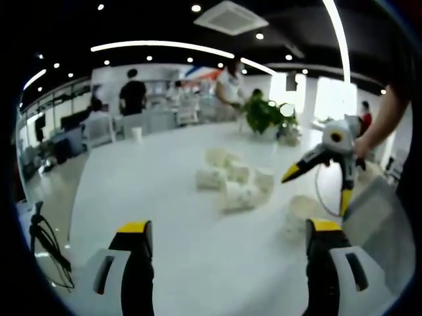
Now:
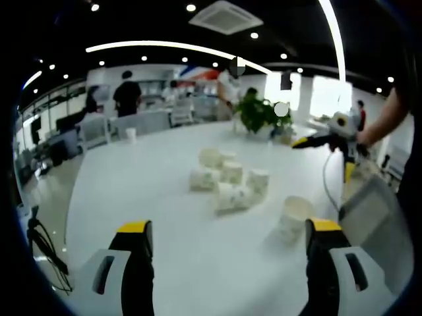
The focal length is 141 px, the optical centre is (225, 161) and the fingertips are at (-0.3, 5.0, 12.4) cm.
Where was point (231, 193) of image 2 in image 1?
[238, 192]
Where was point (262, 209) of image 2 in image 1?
[268, 208]
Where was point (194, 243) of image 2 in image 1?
[200, 242]
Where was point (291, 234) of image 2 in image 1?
[297, 233]
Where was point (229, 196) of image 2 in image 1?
[236, 195]
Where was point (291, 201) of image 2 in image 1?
[297, 201]
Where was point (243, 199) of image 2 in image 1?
[250, 198]
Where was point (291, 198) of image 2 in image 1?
[298, 197]
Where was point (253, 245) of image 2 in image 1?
[258, 244]
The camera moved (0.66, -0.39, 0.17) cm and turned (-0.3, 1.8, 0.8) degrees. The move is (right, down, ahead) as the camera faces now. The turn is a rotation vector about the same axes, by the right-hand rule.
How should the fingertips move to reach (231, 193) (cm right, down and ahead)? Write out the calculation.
In image 1: (238, 192)
Lens distortion: small
Corrected for the turn = (238, 192) rotated by (0.3, -1.8, -0.8) degrees = (234, 191)
Shift in x = 234 - 231 = 3 px, too small to triangulate
Depth by eye ≈ 31.3 cm
Right of the camera = (x - centre x) × depth / focal length = (231 - 225) × 31.3 / 141 = 1.3 cm
Down from the camera = (y - centre y) × depth / focal length = (193 - 161) × 31.3 / 141 = 7.1 cm
From the fingertips = (right, down, depth) - fingertips = (1.3, 7.1, 31.3) - (-0.3, 5.0, 12.4) = (1.6, 2.1, 18.9) cm
Between the fingers? no
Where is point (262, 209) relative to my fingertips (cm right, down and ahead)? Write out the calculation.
In image 1: (268, 208)
Lens distortion: small
Corrected for the turn = (268, 208) rotated by (0.3, -1.8, -0.8) degrees = (264, 206)
Shift in y = 206 - 209 = -3 px, too small to triangulate
Depth by eye ≈ 34.7 cm
Right of the camera ≈ 9.6 cm
Down from the camera ≈ 12.4 cm
From the fingertips = (right, down, depth) - fingertips = (9.6, 12.4, 34.7) - (-0.3, 5.0, 12.4) = (9.9, 7.4, 22.3) cm
Between the fingers? no
